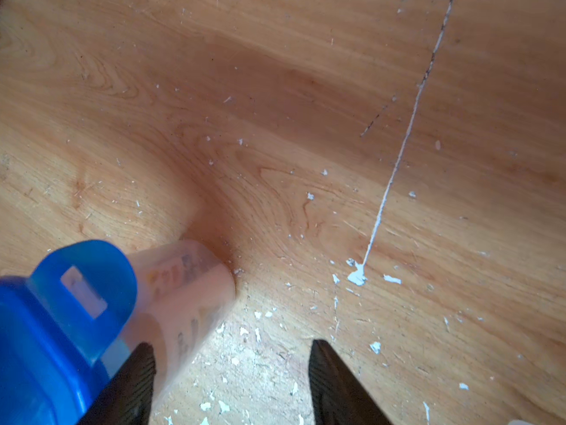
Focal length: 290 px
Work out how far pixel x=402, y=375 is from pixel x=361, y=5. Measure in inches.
9.0
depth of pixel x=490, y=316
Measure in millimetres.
199
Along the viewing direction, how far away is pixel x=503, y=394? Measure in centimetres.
20.0
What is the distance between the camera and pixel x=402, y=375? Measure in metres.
0.208
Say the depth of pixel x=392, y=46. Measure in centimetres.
19.8
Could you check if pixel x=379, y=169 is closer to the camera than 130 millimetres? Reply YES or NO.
NO
